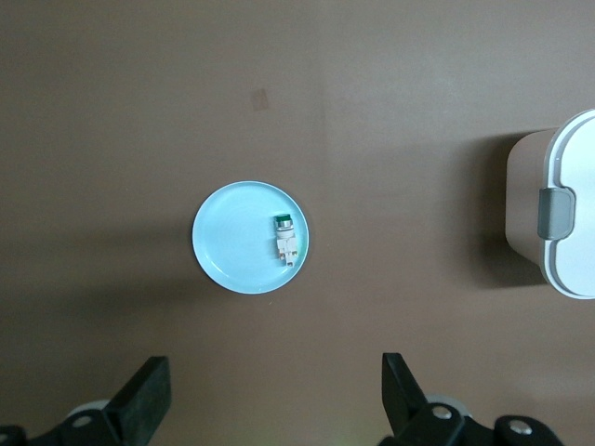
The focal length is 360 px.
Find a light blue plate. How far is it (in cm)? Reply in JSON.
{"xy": [234, 236], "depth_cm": 58.6}
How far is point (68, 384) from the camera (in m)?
0.63
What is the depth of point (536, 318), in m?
0.63
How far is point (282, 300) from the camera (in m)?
0.61
